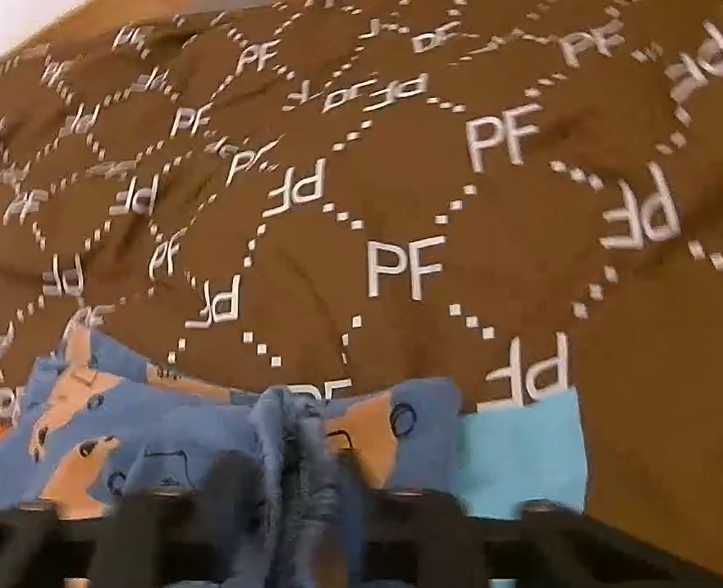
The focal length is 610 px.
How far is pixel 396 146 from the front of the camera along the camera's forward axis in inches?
10.68

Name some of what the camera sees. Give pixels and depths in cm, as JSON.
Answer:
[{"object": "brown patterned bedspread", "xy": [365, 180], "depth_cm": 26.8}]

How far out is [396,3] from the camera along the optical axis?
16.40 inches

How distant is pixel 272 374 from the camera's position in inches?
10.01

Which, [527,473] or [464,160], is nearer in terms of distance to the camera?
[527,473]

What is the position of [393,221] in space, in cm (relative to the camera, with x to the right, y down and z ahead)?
(1.4, -3.0, 25.5)

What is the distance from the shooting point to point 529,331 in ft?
0.684

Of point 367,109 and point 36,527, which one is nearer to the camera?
point 36,527

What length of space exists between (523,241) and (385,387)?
0.248 feet

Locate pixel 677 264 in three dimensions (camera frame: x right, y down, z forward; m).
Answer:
(0.109, -0.011, 0.191)

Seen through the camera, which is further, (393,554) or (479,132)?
(479,132)

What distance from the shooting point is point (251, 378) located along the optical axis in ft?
0.840

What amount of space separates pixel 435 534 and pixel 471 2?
0.367 metres

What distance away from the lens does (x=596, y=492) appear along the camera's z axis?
15.6 cm

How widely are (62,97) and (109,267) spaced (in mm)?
196

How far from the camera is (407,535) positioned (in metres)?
0.083

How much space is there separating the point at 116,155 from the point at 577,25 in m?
0.340

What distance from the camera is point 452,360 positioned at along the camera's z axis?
219 millimetres
